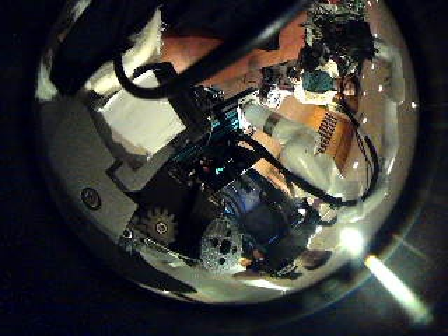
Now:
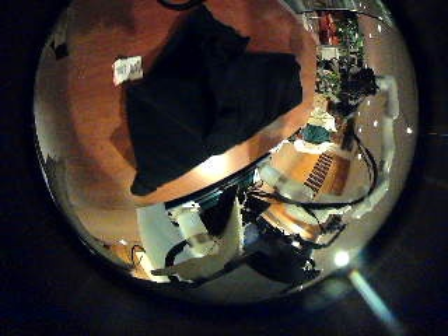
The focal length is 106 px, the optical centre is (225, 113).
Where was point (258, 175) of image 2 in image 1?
[243, 119]
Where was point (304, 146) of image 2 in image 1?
[306, 95]
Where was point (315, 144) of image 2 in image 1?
[319, 93]
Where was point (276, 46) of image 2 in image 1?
out of view
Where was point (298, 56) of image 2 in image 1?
out of view
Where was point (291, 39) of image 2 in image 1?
out of view
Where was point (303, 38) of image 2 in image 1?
out of view
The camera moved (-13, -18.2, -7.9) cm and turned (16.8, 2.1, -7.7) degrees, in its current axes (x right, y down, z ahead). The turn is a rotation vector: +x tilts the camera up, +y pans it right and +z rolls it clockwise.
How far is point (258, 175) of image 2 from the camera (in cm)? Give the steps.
In image 1: (243, 119)
Lens distortion: too large to triangulate
Depth by eye ≈ 52.7 cm
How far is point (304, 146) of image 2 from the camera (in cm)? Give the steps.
In image 1: (306, 95)
Lens distortion: too large to triangulate
Depth by eye ≈ 107.4 cm
